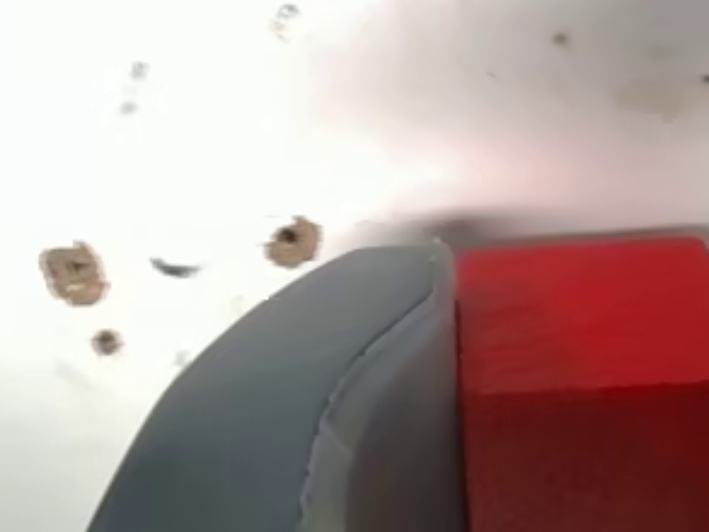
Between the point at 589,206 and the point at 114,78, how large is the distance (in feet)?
0.259

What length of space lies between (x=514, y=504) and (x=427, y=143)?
6.3 cm

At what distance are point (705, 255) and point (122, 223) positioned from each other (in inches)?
3.81

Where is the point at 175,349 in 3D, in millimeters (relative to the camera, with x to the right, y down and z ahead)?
(-32, 16, 177)

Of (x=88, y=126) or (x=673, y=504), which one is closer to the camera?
(x=673, y=504)

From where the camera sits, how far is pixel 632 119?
5.89 inches

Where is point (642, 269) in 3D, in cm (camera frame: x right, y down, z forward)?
(4.4, 0.1, 14.0)

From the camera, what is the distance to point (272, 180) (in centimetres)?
16.0

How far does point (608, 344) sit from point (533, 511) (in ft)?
0.078

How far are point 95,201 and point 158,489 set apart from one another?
9.0 cm

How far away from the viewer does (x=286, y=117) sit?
0.155 m

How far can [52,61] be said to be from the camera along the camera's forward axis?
0.155 metres

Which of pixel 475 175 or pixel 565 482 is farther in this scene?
pixel 475 175

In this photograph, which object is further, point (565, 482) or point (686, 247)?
point (686, 247)

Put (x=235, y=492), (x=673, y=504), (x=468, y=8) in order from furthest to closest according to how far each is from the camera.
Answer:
(x=468, y=8) > (x=673, y=504) > (x=235, y=492)

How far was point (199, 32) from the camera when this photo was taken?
15.1 centimetres

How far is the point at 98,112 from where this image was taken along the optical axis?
158 mm

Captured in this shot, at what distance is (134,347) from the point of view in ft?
0.584

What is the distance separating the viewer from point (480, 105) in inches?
5.95

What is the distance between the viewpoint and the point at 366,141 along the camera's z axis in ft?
0.511

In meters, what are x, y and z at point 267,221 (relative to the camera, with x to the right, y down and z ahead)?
(-0.014, -0.007, 0.164)

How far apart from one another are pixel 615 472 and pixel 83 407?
110mm

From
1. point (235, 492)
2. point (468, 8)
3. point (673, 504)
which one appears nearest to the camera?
point (235, 492)
